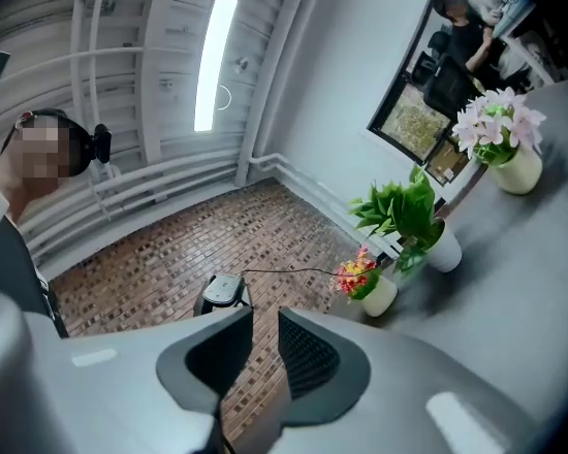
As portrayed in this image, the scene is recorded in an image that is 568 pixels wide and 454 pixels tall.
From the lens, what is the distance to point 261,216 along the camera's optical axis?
2.025 m

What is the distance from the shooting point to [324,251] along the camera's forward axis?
6.589 feet

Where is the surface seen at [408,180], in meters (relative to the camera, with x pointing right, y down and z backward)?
(1.573, -0.591, -1.684)

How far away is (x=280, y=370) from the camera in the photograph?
3.110 feet

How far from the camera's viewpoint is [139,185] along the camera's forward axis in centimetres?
112.7

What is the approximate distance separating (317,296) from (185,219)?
167.3cm

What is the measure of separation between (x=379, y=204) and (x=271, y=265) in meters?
1.370

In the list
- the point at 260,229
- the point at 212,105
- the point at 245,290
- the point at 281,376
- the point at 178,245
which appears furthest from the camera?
the point at 260,229

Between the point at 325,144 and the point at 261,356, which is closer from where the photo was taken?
the point at 261,356

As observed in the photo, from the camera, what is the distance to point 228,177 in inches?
90.92

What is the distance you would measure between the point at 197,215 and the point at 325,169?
72.58 inches

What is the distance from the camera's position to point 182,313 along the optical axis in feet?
3.201

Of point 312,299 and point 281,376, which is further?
point 312,299

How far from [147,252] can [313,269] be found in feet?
5.606

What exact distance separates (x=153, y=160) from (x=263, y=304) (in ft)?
5.909

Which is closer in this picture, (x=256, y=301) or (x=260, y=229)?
(x=256, y=301)

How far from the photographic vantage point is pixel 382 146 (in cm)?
169.0

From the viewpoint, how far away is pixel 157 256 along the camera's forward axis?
46.00 inches

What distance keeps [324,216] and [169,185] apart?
2285 mm

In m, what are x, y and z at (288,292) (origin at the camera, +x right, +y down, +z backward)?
(0.053, 0.636, -1.448)

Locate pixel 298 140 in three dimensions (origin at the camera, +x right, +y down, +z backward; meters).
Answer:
(0.245, -1.303, -2.211)

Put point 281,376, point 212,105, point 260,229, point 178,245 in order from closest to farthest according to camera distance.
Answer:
point 281,376
point 212,105
point 178,245
point 260,229

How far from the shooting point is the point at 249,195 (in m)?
2.228
